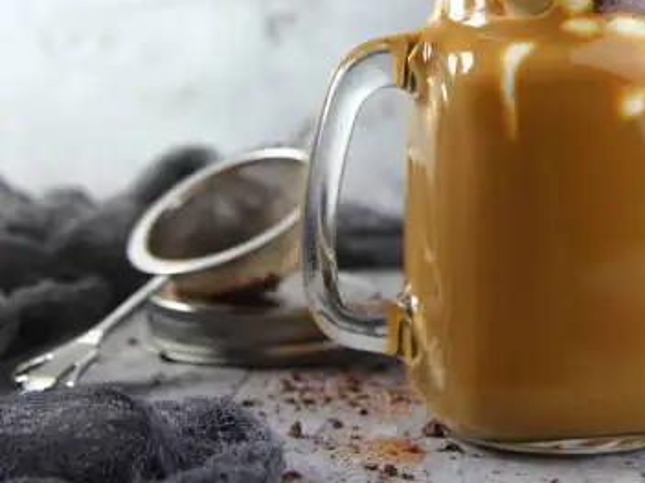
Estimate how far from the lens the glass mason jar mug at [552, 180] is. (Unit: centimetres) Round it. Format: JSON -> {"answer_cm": 52}
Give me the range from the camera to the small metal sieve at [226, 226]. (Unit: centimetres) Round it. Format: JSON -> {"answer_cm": 67}
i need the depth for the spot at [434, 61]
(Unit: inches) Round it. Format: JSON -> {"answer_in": 21}
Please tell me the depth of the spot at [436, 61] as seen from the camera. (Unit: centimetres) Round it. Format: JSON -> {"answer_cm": 54}
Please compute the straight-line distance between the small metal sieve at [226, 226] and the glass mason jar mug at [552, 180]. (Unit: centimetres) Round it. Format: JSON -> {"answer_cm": 18}
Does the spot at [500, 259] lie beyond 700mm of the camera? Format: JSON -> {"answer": false}
